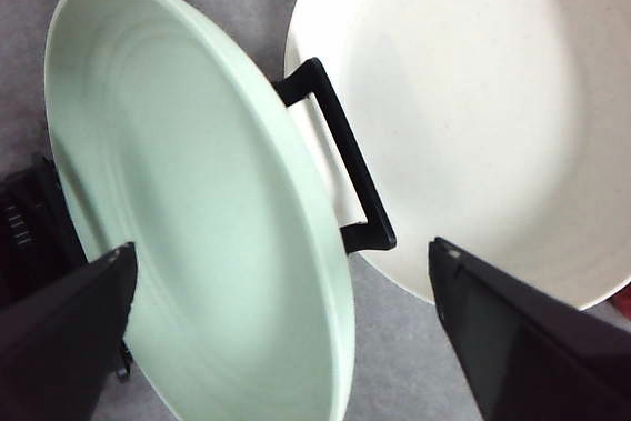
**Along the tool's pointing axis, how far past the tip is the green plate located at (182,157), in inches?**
3.3 inches

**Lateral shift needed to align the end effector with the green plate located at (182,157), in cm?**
Left: 4.3 centimetres

